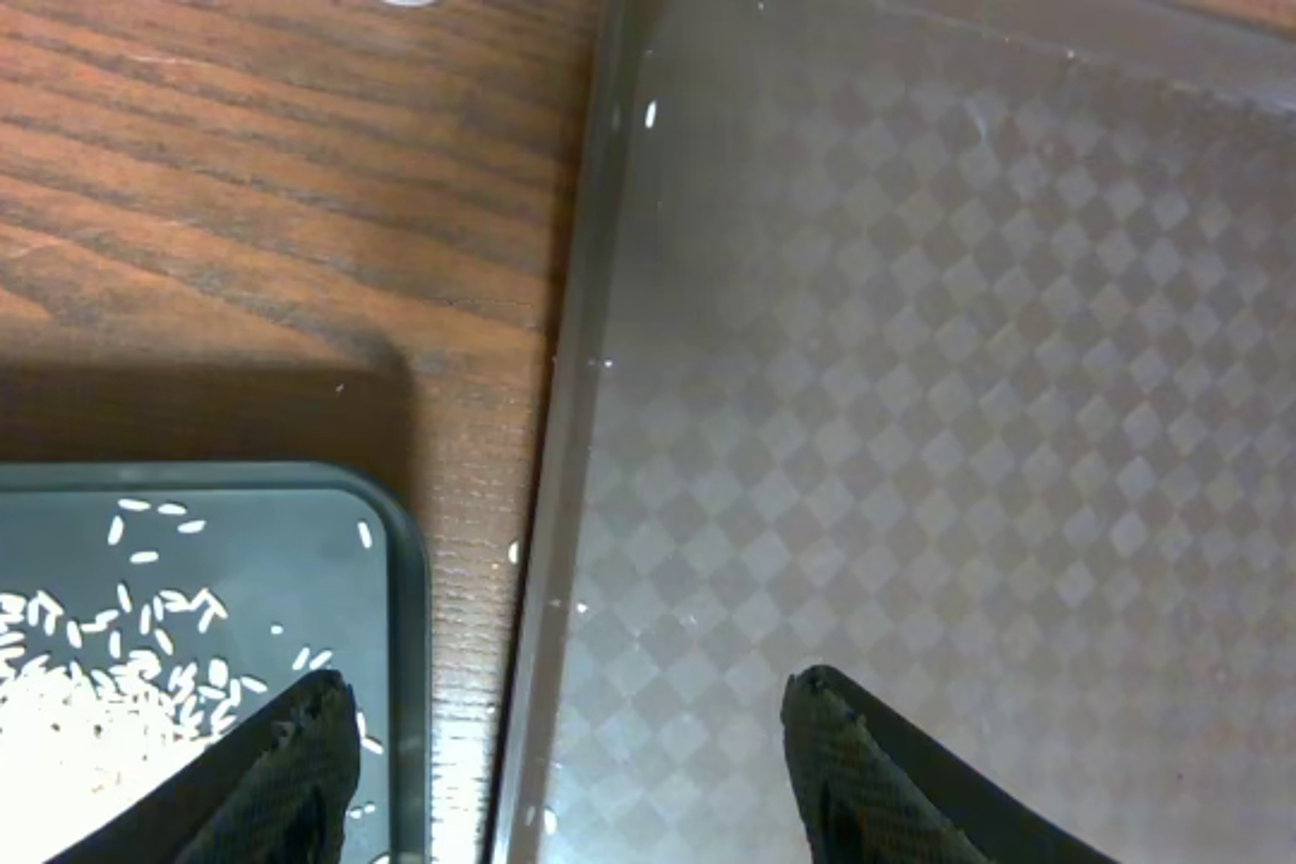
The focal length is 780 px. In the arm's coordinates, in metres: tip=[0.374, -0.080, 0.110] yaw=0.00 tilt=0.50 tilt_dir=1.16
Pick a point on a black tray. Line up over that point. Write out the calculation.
Black tray: pixel (279, 555)
Spot straight below the gripper: (470, 557)
Gap right in the picture ~ -0.049 m
Gap up in the picture ~ 0.002 m
Picture right, in the arm's axes = (cos(yaw), sin(yaw)) = (cos(0.00), sin(0.00)) = (1.000, 0.000)
Picture up, in the arm's axes = (-sin(yaw), cos(yaw)) = (0.000, 1.000)
Move = gap right * picture right + gap up * picture up = -0.049 * (1.000, 0.000) + 0.002 * (0.000, 1.000) = (-0.049, 0.002) m
Goal = tip + move = (0.374, -0.080) + (-0.049, 0.002) = (0.325, -0.078) m
Length of the move = sqrt((-0.049)**2 + 0.002**2) = 0.049 m
Lined up before the move (within 0.02 m)? 0.049 >= 0.02, so no
